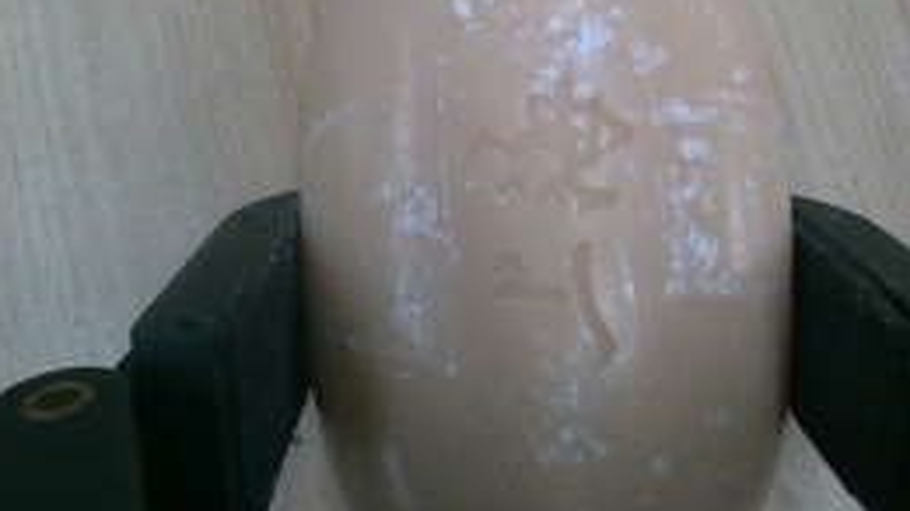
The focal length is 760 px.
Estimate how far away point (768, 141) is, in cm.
7.5
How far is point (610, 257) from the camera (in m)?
0.069
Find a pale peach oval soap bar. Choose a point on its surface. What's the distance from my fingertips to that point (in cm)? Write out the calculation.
Where the fingertips would meet: at (537, 268), depth ≈ 11.2 cm
Pale peach oval soap bar: at (547, 246), depth ≈ 6.9 cm
Ahead = object depth - fingertip depth = 6.9 - 11.2 = -4.3 cm
Right of the fingertips ≈ -0.3 cm
Down from the fingertips ≈ -0.5 cm
Straight-line distance = √(ahead² + right² + down²) = √((-4.3)² + (-0.3)² + (-0.5)²) = 4.3 cm
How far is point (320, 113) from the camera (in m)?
0.077
